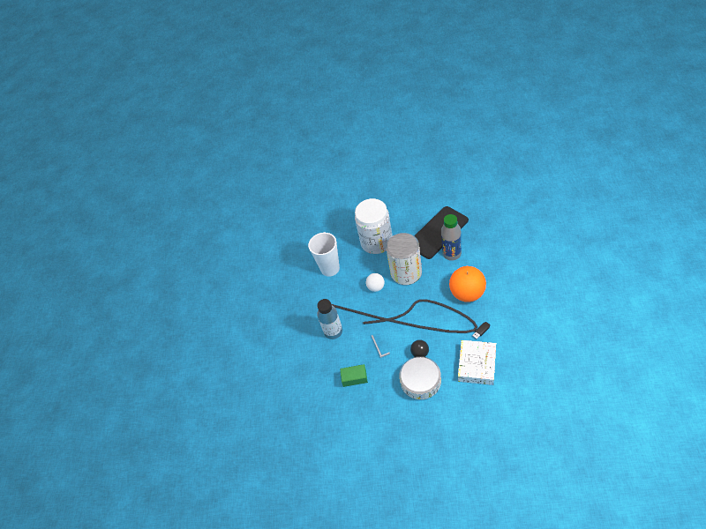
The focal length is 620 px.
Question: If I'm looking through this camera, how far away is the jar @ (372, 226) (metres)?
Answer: 1.44 m.

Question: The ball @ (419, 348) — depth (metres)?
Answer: 1.31 m.

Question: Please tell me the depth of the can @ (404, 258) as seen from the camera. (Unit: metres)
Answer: 1.37 m.

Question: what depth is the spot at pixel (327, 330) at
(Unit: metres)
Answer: 1.37 m.

